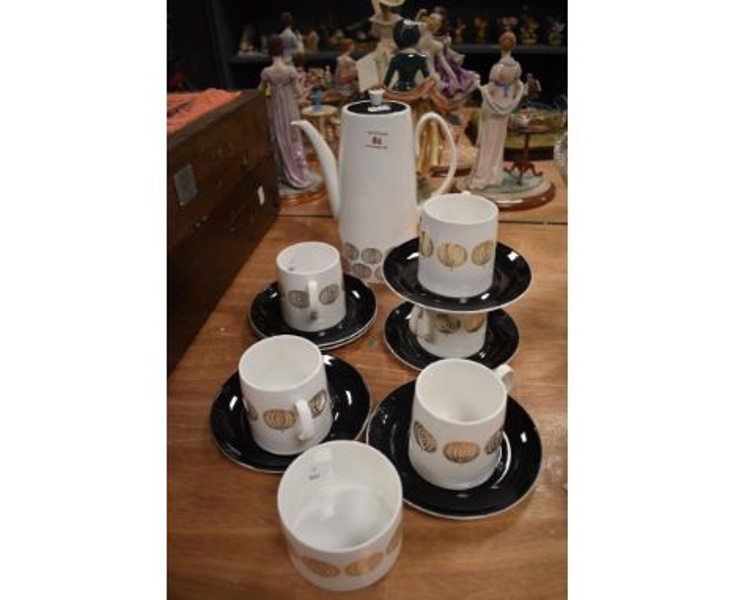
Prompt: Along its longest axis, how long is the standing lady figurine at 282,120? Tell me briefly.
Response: Around 20.7 centimetres long.

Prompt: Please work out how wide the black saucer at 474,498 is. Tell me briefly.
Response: About 13.6 centimetres across.

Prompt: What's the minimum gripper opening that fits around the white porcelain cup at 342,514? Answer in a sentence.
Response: I'd put it at 9.0 centimetres.

